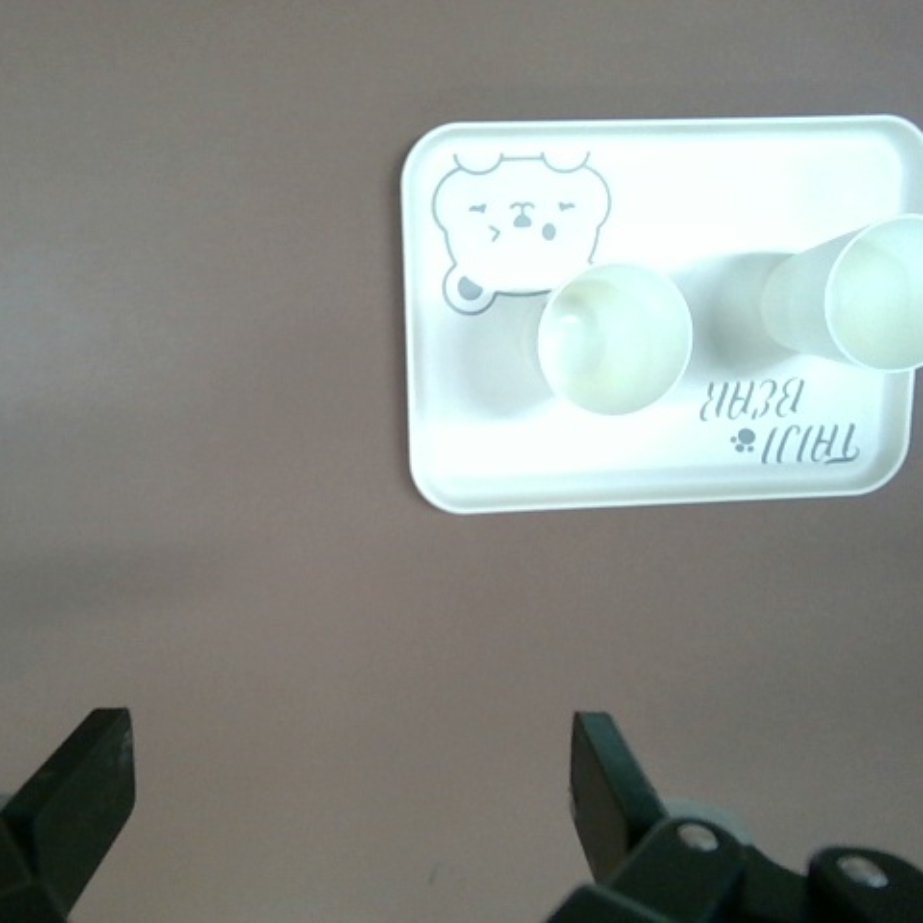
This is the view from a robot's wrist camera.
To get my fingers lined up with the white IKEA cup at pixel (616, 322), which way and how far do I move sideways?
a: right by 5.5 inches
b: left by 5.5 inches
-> a
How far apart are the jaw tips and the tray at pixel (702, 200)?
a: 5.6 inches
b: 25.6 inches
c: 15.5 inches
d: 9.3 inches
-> c
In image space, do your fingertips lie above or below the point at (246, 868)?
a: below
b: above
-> b
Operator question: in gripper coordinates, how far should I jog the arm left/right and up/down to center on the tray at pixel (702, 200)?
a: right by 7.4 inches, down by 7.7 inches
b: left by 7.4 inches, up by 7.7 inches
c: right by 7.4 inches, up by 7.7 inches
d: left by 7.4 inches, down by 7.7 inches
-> c
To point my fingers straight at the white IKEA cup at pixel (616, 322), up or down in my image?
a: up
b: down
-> a
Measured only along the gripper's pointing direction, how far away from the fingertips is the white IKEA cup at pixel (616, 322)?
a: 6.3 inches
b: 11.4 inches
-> b
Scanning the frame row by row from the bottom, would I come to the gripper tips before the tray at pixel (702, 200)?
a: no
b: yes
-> b
